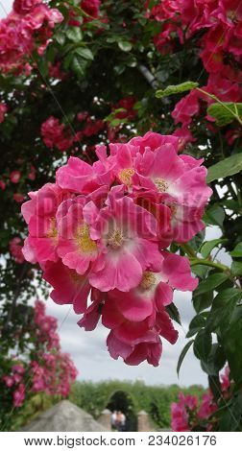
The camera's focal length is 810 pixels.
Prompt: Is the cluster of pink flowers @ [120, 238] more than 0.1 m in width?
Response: yep

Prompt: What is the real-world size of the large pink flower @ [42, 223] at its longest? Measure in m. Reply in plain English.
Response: About 0.059 m.

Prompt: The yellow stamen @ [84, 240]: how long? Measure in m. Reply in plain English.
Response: Around 0.021 m, longest side.

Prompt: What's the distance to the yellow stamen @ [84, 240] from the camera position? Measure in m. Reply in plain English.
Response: The yellow stamen @ [84, 240] sits about 0.600 m away.

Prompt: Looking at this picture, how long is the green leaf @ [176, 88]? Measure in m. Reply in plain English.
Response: close to 0.039 m

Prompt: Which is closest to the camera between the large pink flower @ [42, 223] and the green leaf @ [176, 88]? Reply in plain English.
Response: The large pink flower is closer.

